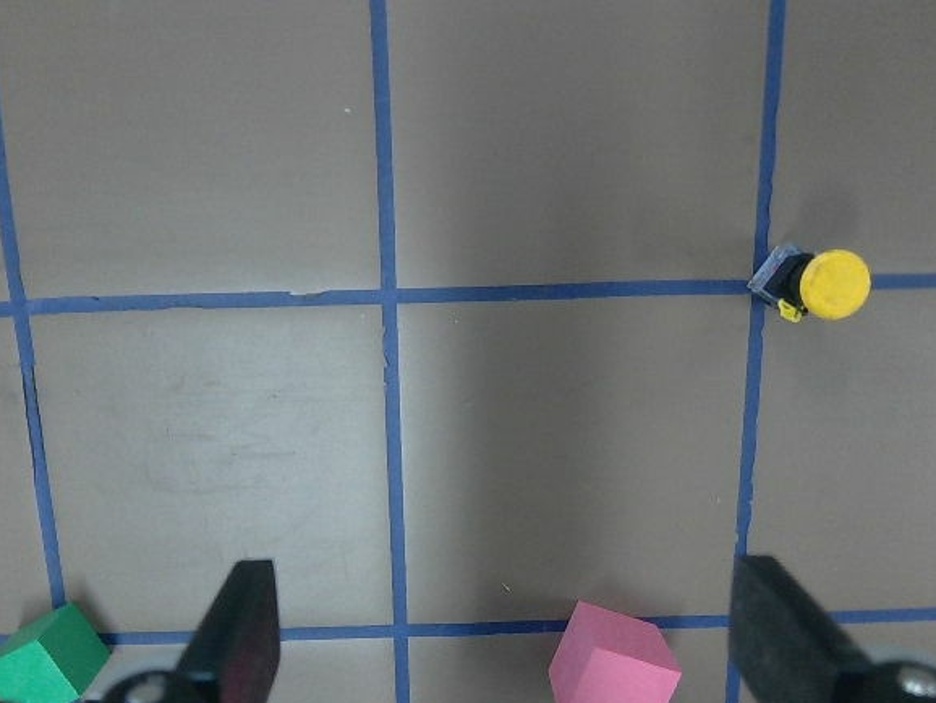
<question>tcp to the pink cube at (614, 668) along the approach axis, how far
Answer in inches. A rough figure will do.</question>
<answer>Measured along the approach axis, the fingertips are short of the pink cube at (614, 668) by 11in.</answer>
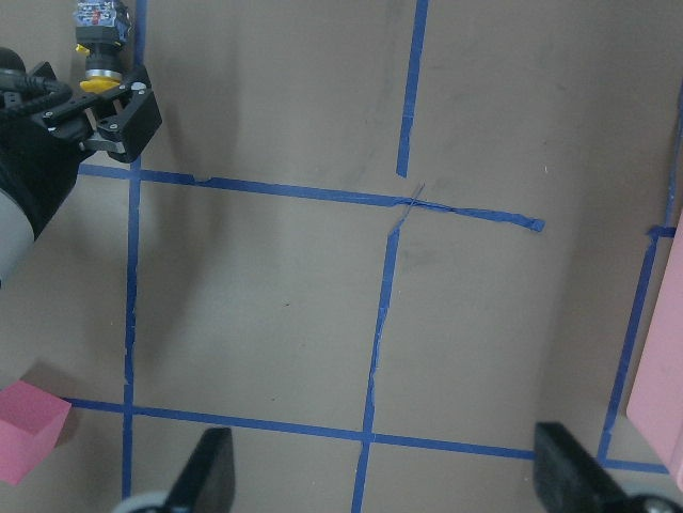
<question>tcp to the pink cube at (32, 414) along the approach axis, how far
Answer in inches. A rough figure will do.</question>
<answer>Measured along the approach axis, the fingertips are short of the pink cube at (32, 414) by 11in.</answer>
